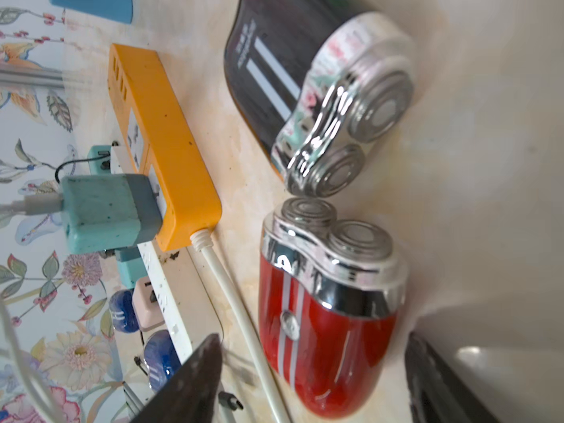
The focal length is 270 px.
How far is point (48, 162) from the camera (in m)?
0.64
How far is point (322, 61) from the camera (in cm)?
6.8
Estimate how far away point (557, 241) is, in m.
0.07
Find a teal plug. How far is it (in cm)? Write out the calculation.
Position in the image: (111, 214)
Edge pixels: (105, 175), (116, 248)
Size in the image = sqrt((116 - 105)^2 + (248 - 175)^2) = 74 px
Physical size ≈ 4.4 cm
Depth = focal length * physical size / size in the image = 270 * 4.4 / 74 = 16.1 cm
